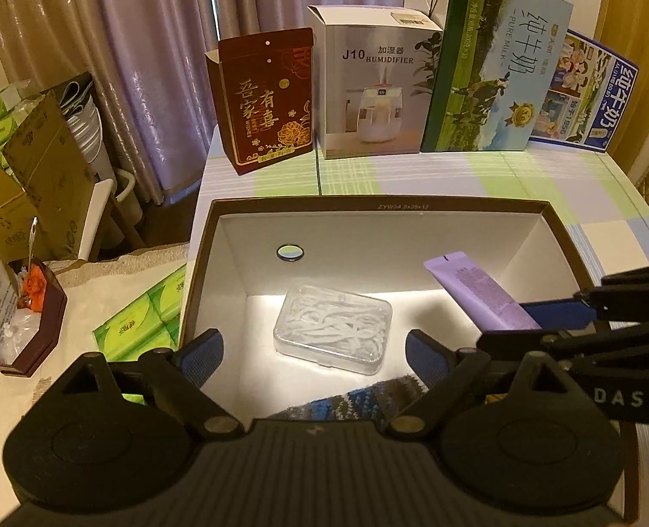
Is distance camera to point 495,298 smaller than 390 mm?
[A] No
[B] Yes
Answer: B
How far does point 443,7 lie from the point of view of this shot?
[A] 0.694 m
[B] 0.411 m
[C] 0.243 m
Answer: C
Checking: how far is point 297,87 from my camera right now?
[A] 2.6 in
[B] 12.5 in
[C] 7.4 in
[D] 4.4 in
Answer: B
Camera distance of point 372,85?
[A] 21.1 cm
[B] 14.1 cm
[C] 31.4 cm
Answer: C
